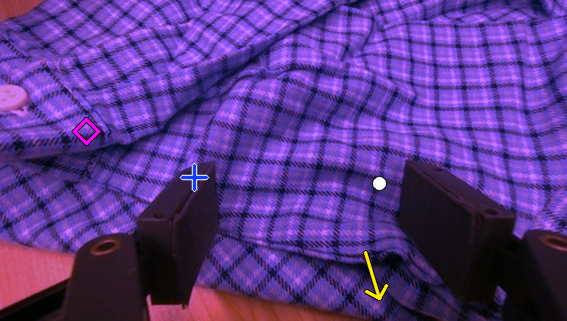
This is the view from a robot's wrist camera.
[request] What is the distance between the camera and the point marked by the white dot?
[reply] 114 millimeters or so.
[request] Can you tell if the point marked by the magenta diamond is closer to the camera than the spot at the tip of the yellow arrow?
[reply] No
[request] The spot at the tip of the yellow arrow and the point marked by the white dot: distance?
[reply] Approximately 41 millimeters.
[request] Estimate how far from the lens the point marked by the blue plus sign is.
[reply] Close to 86 millimeters.
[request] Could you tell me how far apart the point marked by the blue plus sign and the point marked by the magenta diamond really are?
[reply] They're about 77 millimeters apart.
